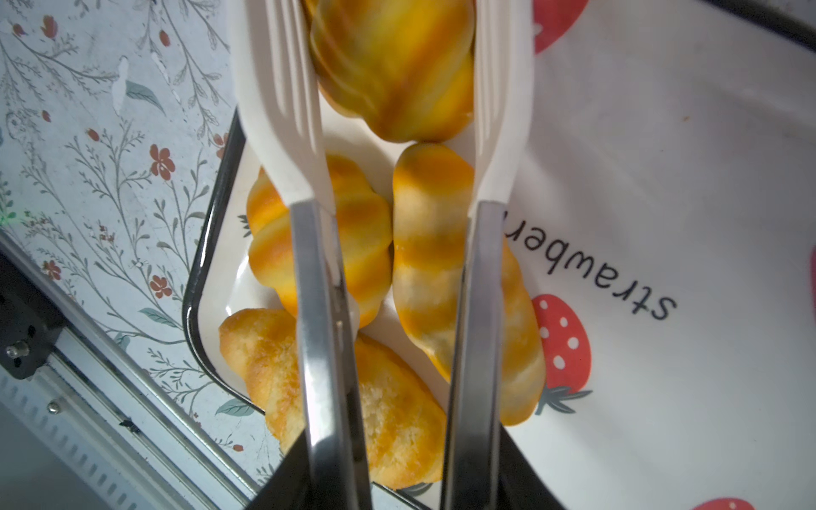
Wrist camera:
Q: How far does the hand have to reach forward to get level with the strawberry-printed tray at 661,218 (cm)? Just the number.
A: 6.0
Q: On the wrist camera, does the arm need to shift up or down to be pointed dead at the paler sugary croissant at 403,417?
A: down
Q: how much to nudge the hand left or right for the strawberry-printed tray at 661,218
I need it in cm. Just the number. Count right as positive.
A: 11.9
Q: In the camera's picture, would you move the gripper up or down to point at the strawberry-printed tray at 661,218?
A: up
